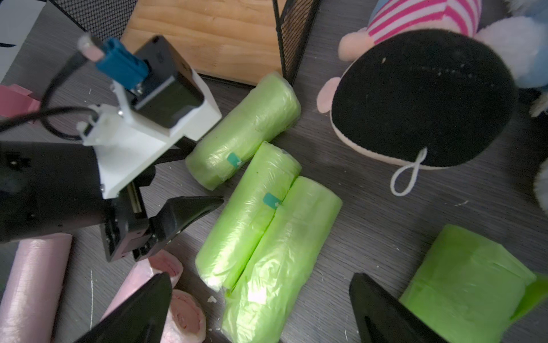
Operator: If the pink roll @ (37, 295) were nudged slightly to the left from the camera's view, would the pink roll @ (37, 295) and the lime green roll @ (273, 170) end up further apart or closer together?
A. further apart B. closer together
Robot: A.
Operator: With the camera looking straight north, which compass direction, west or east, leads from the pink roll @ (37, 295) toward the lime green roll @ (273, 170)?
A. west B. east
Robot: B.
